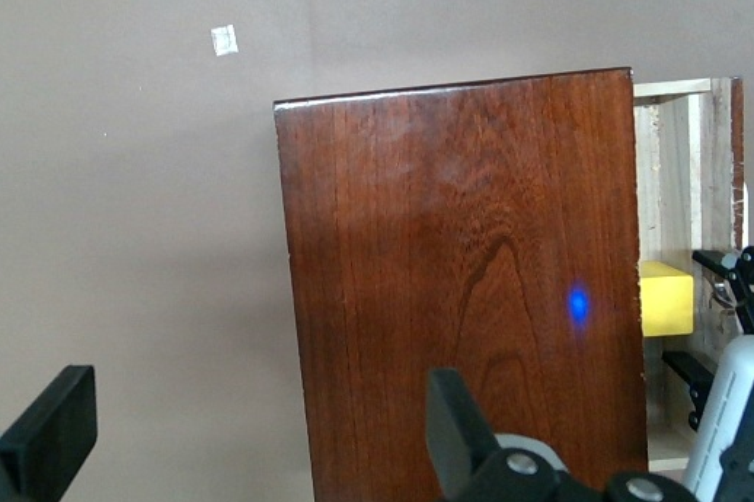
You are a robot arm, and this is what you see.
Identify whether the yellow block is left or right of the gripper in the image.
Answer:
Right
